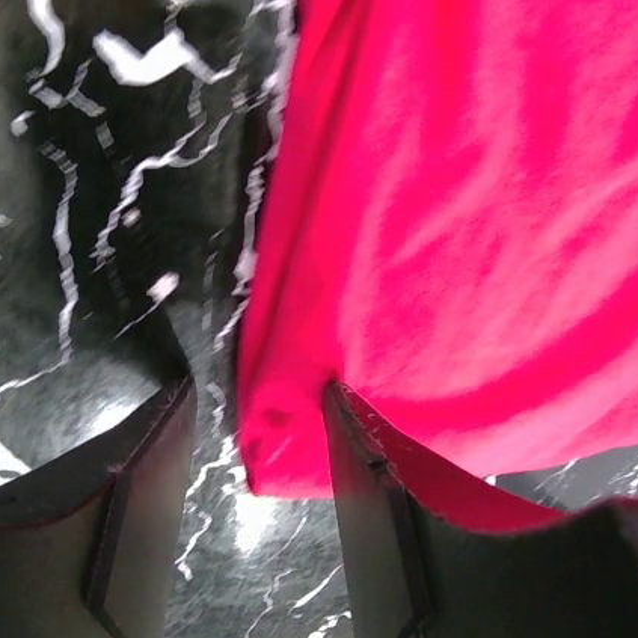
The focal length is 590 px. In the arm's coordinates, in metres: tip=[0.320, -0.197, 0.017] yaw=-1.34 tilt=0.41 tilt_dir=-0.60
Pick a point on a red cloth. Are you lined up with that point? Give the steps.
Red cloth: at (504, 230)
Going straight down, the gripper lands at: (255, 395)
Offset right in the image ≈ 0.056 m
Offset up in the image ≈ 0.042 m
Image right, in the arm's axes = (cos(yaw), sin(yaw)) = (cos(-1.34), sin(-1.34)) = (0.229, -0.973)
Image up, in the arm's axes = (-sin(yaw), cos(yaw)) = (0.973, 0.229)
Move = offset right × image right + offset up × image up = 0.056 × (0.229, -0.973) + 0.042 × (0.973, 0.229) = (0.054, -0.045) m
Target = tip + move = (0.320, -0.197) + (0.054, -0.045) = (0.374, -0.242) m
Distance to move = √(0.054² + (-0.045)²) = 0.070 m
Lined up (within 0.02 m)? 0.070 ≥ 0.02, so no
